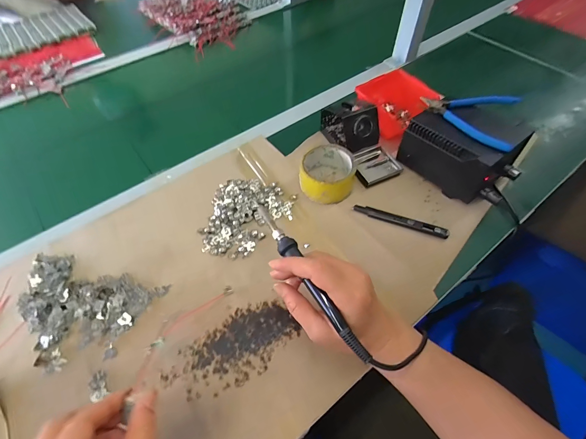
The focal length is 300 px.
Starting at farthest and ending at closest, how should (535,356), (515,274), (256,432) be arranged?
(515,274)
(535,356)
(256,432)

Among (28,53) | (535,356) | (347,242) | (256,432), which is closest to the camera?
(256,432)

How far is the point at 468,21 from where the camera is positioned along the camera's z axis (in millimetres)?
963

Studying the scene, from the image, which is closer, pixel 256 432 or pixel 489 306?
pixel 256 432

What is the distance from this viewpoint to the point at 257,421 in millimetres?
319

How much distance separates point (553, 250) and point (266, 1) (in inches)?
46.47

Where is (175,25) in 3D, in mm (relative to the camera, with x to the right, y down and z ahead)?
(-308, -506, 777)

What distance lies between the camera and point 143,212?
0.47m

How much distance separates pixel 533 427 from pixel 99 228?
59.3 cm

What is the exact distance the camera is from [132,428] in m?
0.23

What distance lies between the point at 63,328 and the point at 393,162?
0.53 meters

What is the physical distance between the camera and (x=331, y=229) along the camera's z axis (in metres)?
0.45

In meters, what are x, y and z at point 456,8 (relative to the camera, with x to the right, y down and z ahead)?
(0.866, -1.118, 1.580)

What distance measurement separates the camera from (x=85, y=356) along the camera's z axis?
1.161 ft

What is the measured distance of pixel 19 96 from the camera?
2.115 ft

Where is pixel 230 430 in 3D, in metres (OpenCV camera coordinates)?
(-0.065, 0.223, 0.314)

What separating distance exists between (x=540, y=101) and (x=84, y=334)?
95.3 cm

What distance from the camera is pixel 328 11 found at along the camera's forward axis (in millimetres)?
1498

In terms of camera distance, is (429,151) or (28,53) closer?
(429,151)

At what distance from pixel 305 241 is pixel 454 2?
6.002ft

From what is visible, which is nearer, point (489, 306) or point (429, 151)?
point (429, 151)

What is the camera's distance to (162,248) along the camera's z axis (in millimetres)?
436

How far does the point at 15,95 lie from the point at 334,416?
0.89 metres
